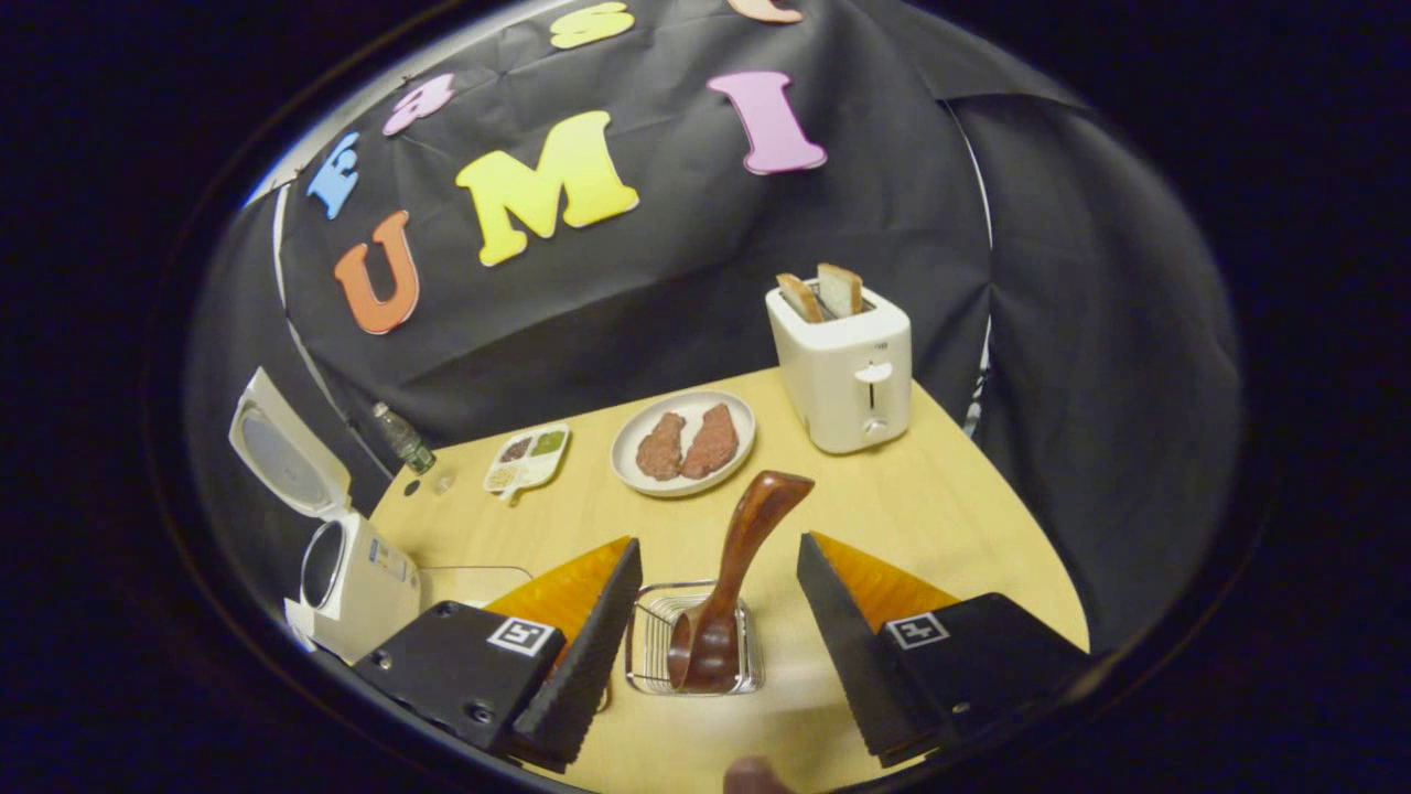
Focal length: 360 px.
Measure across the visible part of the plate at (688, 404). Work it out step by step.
Actual span ≈ 20.2 cm
Edges: (610, 462), (755, 426)
Apparent span = sqrt((755 - 610)^2 + (462 - 426)^2) = 149 px
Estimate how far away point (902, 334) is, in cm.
29.7
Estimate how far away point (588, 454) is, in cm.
53.1
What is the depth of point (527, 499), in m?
0.47
